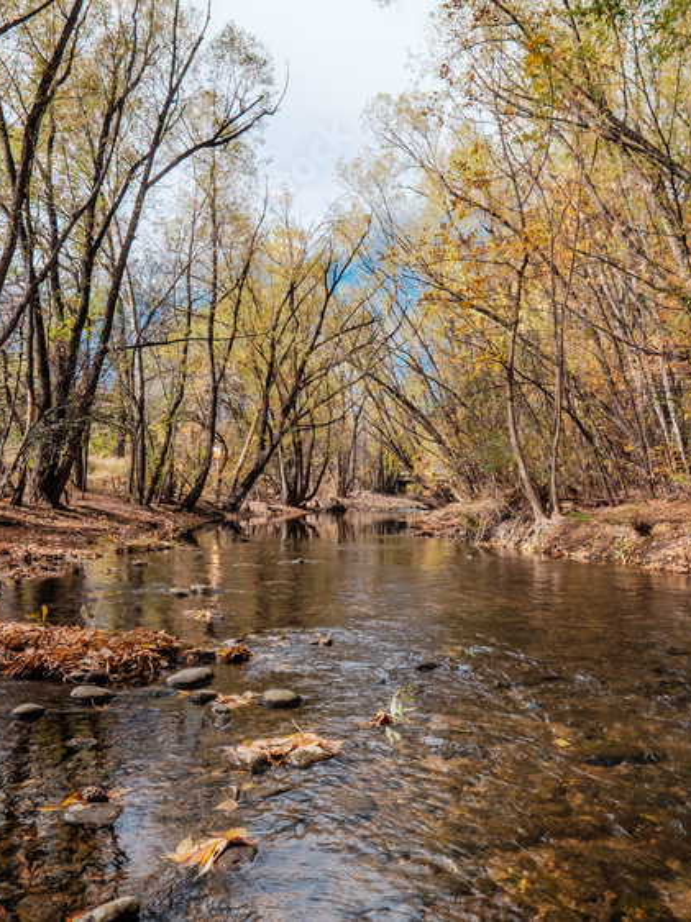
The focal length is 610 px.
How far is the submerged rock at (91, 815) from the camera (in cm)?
273.8
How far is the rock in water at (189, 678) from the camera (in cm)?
459.0
